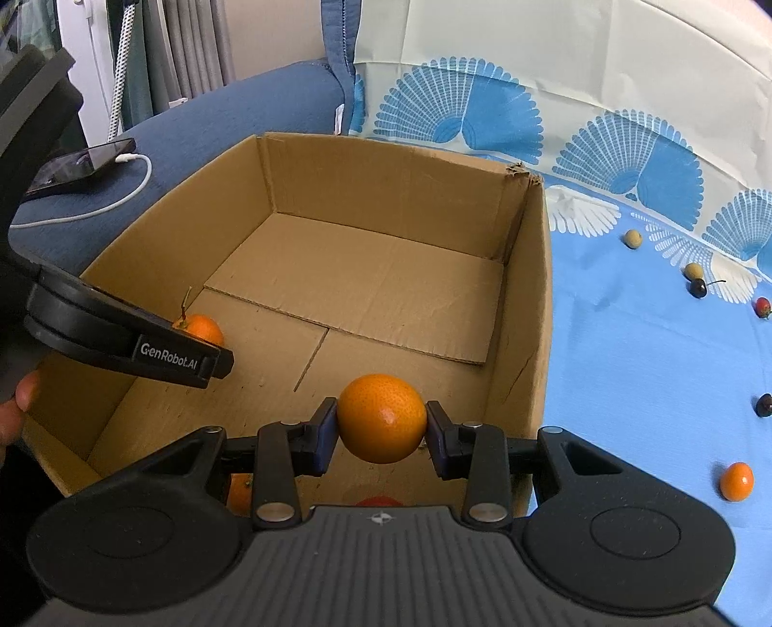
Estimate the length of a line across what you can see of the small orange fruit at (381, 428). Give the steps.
True size ≈ 3.3 cm
Opposite edges: (381, 374), (381, 463)
Size in pixels = 463 - 374 = 89 px
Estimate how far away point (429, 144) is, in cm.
53.8
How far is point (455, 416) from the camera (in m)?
0.24
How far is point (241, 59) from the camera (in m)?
0.73
